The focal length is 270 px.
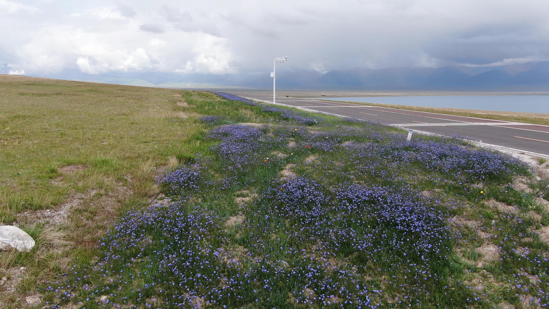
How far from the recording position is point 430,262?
4137 millimetres

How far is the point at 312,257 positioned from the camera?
4277 millimetres

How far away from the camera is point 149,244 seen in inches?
183

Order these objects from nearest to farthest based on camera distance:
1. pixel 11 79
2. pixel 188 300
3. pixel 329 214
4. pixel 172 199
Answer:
1. pixel 188 300
2. pixel 329 214
3. pixel 172 199
4. pixel 11 79

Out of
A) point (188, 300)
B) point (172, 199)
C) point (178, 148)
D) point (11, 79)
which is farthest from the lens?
point (11, 79)

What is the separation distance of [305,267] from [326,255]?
0.49m

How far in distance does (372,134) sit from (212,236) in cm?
1026

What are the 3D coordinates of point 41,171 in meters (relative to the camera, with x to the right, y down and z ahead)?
(-6.33, 0.46, 7.45)

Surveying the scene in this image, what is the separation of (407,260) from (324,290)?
148 centimetres

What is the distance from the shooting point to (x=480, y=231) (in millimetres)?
5043

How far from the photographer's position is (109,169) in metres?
8.07

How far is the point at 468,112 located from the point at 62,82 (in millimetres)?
81590

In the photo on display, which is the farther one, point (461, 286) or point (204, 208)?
point (204, 208)

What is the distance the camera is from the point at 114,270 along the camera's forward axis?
401 cm

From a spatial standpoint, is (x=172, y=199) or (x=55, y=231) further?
(x=172, y=199)

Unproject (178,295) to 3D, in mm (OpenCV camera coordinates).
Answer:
(-1221, 1795, 3496)

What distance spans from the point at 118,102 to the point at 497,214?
33520mm

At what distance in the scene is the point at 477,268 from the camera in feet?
13.3

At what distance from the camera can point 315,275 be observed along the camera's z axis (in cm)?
389

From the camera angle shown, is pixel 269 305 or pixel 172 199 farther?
pixel 172 199

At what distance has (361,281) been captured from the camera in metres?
3.80

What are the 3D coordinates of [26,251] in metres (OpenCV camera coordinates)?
(-3.83, 1.49, 4.23)

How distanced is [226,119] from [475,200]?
50.0 feet
